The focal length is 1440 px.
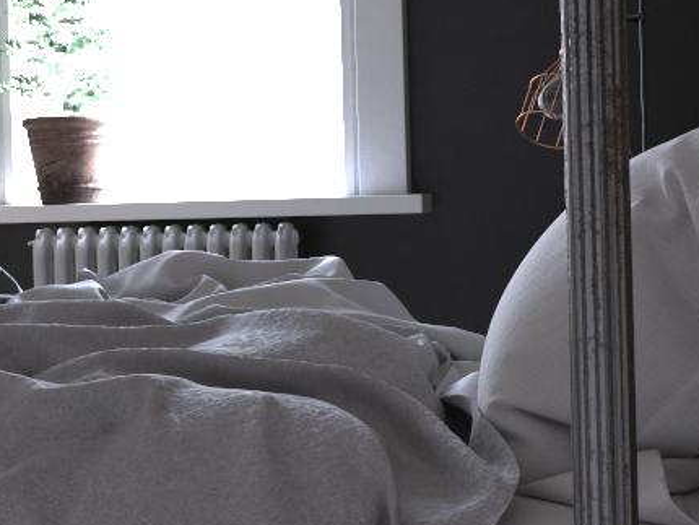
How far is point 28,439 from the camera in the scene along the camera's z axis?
1.68 m

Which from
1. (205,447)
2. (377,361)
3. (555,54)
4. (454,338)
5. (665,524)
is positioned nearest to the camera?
(665,524)

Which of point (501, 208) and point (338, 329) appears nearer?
point (338, 329)

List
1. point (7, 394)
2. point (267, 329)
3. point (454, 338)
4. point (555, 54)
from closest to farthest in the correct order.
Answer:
point (7, 394), point (267, 329), point (454, 338), point (555, 54)

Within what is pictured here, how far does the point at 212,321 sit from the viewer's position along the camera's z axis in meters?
2.32

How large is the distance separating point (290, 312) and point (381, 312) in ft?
1.61

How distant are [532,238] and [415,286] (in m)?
0.48

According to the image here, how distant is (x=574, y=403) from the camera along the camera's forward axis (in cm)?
80

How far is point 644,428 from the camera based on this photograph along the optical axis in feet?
5.38

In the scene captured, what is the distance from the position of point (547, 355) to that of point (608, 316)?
917mm

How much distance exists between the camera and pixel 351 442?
159 cm

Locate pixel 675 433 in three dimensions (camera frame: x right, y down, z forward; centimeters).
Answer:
(35, 18, 163)

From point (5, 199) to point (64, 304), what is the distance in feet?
11.1

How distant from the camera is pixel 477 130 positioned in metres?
5.53

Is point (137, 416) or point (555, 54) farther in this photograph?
point (555, 54)

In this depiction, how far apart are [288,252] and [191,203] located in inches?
16.5

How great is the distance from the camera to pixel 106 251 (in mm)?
5422

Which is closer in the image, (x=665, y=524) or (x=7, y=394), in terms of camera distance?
(x=665, y=524)

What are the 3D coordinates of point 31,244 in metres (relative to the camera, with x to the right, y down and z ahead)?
(-1.25, -0.07, 5.57)

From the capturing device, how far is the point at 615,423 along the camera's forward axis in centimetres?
79

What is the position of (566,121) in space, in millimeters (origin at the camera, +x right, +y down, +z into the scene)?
(116, -76, 793)

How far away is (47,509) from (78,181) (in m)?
4.07

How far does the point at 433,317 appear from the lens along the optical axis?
5592 mm
